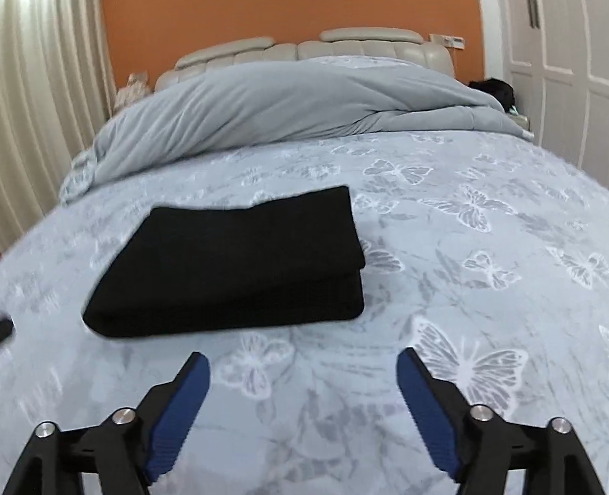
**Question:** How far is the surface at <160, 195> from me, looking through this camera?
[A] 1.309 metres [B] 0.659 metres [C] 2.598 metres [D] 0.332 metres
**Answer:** B

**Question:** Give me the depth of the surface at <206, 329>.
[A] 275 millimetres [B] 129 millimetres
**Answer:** A

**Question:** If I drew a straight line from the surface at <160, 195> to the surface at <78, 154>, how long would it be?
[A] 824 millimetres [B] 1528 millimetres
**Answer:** B

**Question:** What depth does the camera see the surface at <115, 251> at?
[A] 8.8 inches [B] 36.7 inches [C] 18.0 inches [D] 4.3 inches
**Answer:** C

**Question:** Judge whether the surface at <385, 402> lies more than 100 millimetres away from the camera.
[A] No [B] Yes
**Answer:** B

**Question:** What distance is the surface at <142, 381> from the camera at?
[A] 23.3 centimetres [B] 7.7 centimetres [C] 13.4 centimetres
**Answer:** A

